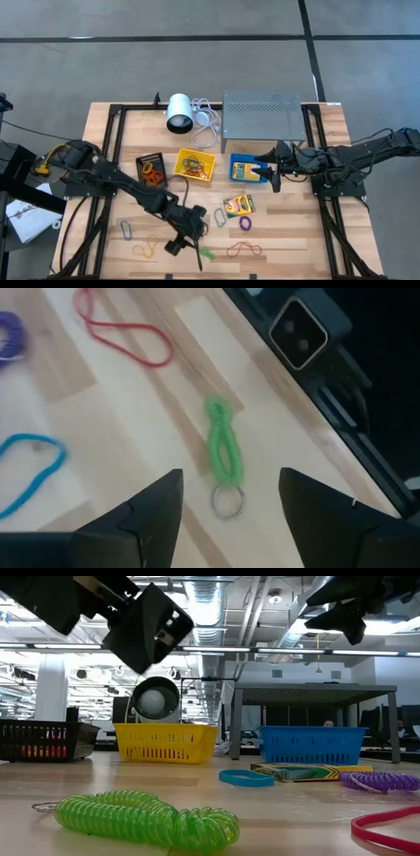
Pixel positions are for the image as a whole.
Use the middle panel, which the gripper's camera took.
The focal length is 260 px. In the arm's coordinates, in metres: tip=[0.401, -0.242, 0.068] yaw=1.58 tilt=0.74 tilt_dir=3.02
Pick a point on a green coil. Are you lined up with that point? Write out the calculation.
Green coil: at (222, 444)
Where the gripper would land if it went straight down: (213, 502)
Gap right in the picture ~ 0.007 m
Gap up in the picture ~ 0.042 m
Picture right, in the arm's axes = (cos(yaw), sin(yaw)) = (cos(1.58), sin(1.58)) = (-0.009, 1.000)
Picture up, in the arm's axes = (-sin(yaw), cos(yaw)) = (-1.000, -0.009)
Move = gap right * picture right + gap up * picture up = 0.007 * (-0.009, 1.000) + 0.042 * (-1.000, -0.009) = (-0.042, 0.007) m
Goal = tip + move = (0.401, -0.242) + (-0.042, 0.007) = (0.359, -0.235) m
Length of the move = sqrt((-0.042)**2 + 0.007**2) = 0.043 m
Lined up (within 0.02 m)? 0.043 >= 0.02, so no
